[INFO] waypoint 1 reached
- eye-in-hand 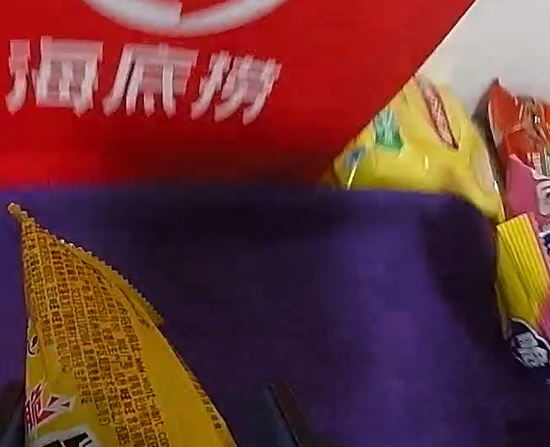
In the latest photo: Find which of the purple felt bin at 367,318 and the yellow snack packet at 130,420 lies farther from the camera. purple felt bin
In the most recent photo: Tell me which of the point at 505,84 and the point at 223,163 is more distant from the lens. point at 505,84
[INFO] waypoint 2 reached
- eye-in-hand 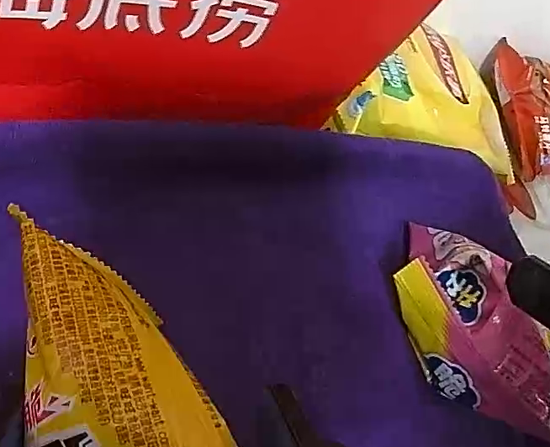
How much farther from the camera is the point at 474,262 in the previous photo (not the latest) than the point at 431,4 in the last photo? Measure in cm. 13.4
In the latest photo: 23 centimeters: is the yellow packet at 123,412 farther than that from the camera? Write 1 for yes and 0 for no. 0
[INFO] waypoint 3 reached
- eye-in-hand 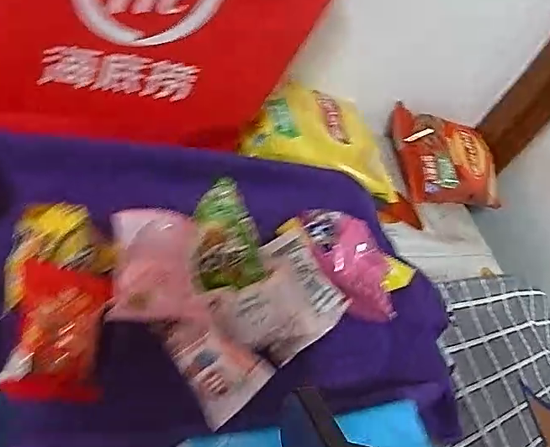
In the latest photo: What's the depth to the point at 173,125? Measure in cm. 35.1
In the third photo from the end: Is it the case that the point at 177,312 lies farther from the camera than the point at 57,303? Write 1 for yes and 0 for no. 1
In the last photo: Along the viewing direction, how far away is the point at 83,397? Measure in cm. 24.0
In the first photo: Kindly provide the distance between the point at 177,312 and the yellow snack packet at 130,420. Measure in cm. 11.9
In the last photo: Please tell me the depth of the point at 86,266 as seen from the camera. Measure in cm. 25.4
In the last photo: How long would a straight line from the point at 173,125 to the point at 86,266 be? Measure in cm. 13.5
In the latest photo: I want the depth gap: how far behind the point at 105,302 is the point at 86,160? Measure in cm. 7.9
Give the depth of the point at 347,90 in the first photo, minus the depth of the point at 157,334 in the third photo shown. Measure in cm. -8.8
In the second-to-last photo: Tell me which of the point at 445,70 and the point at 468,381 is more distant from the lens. point at 445,70
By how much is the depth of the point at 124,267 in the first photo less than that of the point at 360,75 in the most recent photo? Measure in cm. 33.9
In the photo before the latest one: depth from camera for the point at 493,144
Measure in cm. 33.9
